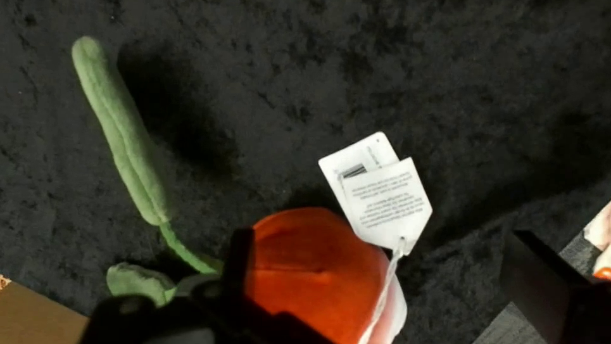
measured depth of the white paper tag at (386, 194):
0.21 m.
measured depth of the surface at (191, 21):
0.21 m.
measured depth of the surface at (451, 9):
0.19 m.
measured depth of the surface at (118, 59):
0.22 m.
measured depth of the surface at (446, 9):
0.19 m.
measured depth of the surface at (42, 31):
0.23 m.
viewer distance to the surface at (408, 108):
0.21 m.
